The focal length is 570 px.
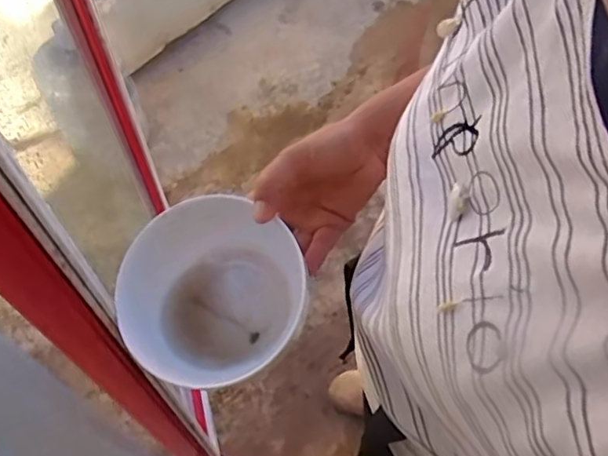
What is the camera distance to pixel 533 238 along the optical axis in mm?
225

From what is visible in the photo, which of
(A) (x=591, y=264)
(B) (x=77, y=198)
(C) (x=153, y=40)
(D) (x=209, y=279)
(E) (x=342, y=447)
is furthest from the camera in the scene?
(C) (x=153, y=40)

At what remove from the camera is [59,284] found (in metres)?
0.348

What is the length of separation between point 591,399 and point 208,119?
175.0 centimetres

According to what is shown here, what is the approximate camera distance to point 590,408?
0.180m

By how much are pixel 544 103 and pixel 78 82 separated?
5.075 ft

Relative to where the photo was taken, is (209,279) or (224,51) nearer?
(209,279)

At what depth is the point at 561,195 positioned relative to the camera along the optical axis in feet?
0.699

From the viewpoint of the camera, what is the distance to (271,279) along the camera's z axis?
0.469 metres

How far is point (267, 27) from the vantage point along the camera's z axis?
204.5 centimetres

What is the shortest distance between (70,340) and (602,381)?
35.1cm

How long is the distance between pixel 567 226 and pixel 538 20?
8.5 cm

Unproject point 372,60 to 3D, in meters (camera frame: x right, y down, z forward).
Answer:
(0.224, -0.557, 1.925)

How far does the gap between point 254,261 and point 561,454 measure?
314 mm

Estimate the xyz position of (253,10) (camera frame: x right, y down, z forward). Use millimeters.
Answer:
(-184, -786, 2062)

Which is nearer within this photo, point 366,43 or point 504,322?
point 504,322

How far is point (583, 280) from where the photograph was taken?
19.5 centimetres

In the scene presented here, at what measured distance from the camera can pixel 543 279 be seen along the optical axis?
0.214 metres

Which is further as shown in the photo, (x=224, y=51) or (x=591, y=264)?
(x=224, y=51)

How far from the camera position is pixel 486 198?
0.262 meters

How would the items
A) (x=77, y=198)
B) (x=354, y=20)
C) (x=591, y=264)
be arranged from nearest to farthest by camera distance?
1. (x=591, y=264)
2. (x=77, y=198)
3. (x=354, y=20)

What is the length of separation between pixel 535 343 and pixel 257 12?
6.690ft

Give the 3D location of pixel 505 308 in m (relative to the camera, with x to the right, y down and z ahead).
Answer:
(0.078, 0.031, 0.228)
